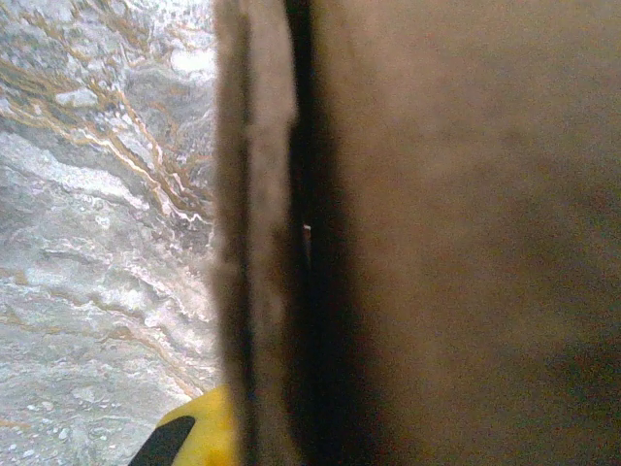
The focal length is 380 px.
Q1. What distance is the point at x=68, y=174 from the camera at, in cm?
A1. 17.6

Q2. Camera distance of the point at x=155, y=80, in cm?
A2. 18.5

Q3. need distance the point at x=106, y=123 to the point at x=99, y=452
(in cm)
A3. 16.6

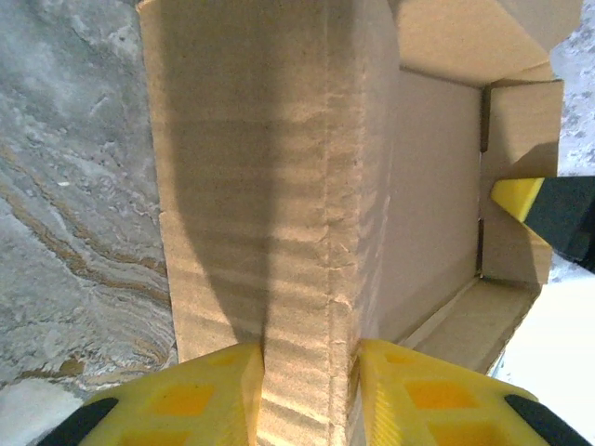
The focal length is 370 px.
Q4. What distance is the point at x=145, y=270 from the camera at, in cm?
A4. 9.9

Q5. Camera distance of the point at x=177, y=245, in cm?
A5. 9.8

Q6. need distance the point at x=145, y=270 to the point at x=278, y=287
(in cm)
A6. 4.0

